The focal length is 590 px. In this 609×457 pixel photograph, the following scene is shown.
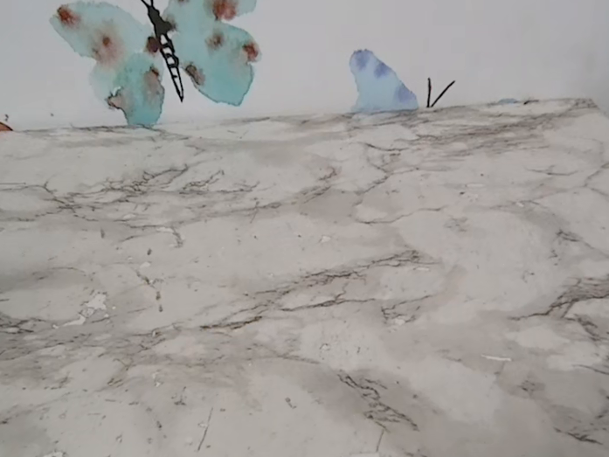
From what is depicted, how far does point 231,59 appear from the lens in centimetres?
46.8

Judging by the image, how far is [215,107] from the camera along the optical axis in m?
0.48

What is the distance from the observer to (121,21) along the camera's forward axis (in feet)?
1.48

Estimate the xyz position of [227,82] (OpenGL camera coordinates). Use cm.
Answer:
(-6.0, 10.1, -47.5)

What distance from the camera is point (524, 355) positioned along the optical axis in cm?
26.0

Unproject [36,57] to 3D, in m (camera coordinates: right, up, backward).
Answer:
(-0.201, 0.115, -0.460)

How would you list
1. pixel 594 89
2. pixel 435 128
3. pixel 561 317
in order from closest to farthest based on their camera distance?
pixel 561 317 < pixel 435 128 < pixel 594 89

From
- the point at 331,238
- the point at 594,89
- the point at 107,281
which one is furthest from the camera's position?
the point at 594,89

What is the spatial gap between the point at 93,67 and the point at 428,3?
0.831ft

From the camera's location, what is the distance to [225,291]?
305mm

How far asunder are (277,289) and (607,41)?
0.34m

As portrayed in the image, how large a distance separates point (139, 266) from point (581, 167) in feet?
0.95

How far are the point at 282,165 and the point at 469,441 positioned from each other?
9.47 inches

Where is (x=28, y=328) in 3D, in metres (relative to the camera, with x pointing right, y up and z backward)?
(-0.137, -0.047, -0.286)

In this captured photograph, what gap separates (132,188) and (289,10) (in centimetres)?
16.9

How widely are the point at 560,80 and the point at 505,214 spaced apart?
18.6 centimetres

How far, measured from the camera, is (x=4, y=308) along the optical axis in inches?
11.80

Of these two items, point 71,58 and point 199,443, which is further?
point 71,58

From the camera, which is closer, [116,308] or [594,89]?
[116,308]

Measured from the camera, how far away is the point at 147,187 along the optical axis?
39.9cm

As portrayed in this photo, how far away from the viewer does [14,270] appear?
326mm

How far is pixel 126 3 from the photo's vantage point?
1.462ft

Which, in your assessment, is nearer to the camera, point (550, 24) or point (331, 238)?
point (331, 238)
